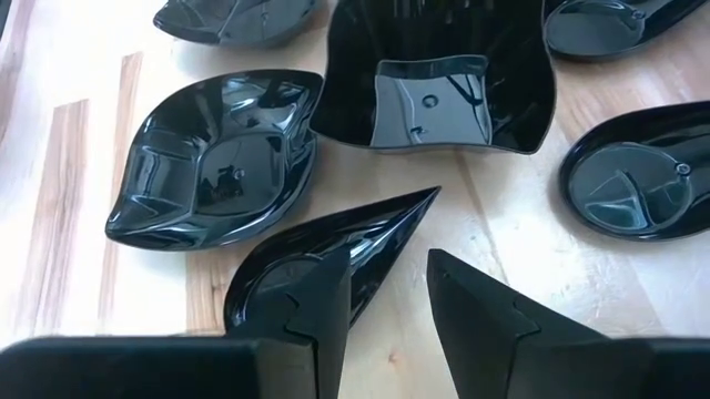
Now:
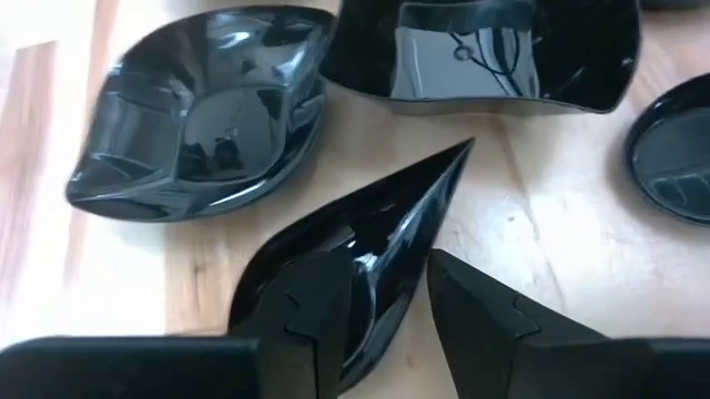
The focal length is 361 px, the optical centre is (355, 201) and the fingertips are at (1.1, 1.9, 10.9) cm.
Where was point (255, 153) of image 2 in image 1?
[259, 190]
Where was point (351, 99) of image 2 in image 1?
[338, 144]
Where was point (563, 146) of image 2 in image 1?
[514, 176]
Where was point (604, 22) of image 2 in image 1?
[535, 79]
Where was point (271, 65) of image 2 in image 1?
[271, 122]
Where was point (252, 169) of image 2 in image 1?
[256, 203]
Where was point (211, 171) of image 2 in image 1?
[222, 206]
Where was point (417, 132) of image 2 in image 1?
[395, 167]
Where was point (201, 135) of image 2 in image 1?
[214, 176]
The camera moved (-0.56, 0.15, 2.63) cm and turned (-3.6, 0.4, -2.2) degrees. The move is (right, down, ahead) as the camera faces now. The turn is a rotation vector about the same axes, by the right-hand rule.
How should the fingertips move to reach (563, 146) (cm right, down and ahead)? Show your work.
Match in image 1: (514, 176)
Lens distortion: small
Corrected for the turn = (514, 176) rotated by (3.6, -0.4, 2.2) degrees = (513, 159)
Parallax in x = 513 − 563 = -50 px
Pixels from centre = 513 − 355 = 158 px
Depth = (focal length × move right − pixels from centre × move ahead) / parallax = (361 × (-0.56) − 158 × 2.63) / (-50) = (-202.16 − 415.54) / (-50) = -617.7 / (-50) = 12.4 cm
Right of the camera = (x − centre x) × depth / focal length = (563 − 355) × 12.4 / 361 = 7.1 cm
Down from the camera = (y − centre y) × depth / focal length = (146 − 201) × 12.4 / 361 = -1.9 cm
From the fingertips = (right, down, depth) − fingertips = (7.1, -1.9, 12.4) − (1.1, 1.9, 10.9) = (6.0, -3.8, 1.5) cm
Between the fingers? no
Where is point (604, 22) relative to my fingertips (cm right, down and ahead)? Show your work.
Match in image 1: (535, 79)
Lens distortion: small
Corrected for the turn = (535, 79) rotated by (3.6, -0.4, 2.2) degrees = (541, 61)
Parallax in x = 541 − 604 = -63 px
Pixels from centre = 541 − 355 = 186 px
Depth = (focal length × move right − pixels from centre × move ahead) / parallax = (361 × (-0.56) − 186 × 2.63) / (-63) = (-202.16 − 489.18) / (-63) = -691.34 / (-63) = 11.0 cm
Right of the camera = (x − centre x) × depth / focal length = (604 − 355) × 11.0 / 361 = 7.6 cm
Down from the camera = (y − centre y) × depth / focal length = (22 − 201) × 11.0 / 361 = -5.5 cm
From the fingertips = (right, down, depth) − fingertips = (7.6, -5.5, 11.0) − (1.1, 1.9, 10.9) = (6.5, -7.4, 0.1) cm
Between the fingers? no
